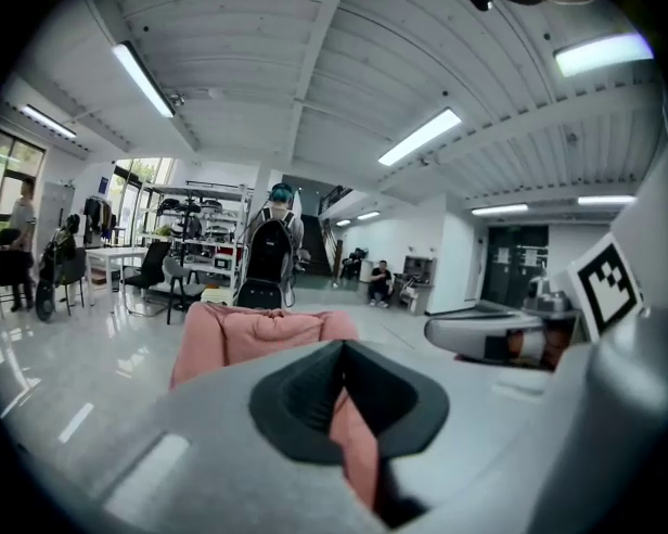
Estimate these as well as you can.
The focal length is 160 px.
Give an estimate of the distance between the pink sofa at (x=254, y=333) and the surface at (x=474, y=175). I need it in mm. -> 3652
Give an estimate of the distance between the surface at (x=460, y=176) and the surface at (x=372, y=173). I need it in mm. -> 1693
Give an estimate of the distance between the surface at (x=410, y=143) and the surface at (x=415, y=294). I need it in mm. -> 2674
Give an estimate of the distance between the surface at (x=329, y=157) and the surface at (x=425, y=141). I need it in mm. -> 1812
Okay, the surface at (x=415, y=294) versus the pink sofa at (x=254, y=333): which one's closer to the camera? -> pink sofa at (x=254, y=333)
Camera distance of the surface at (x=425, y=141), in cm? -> 132
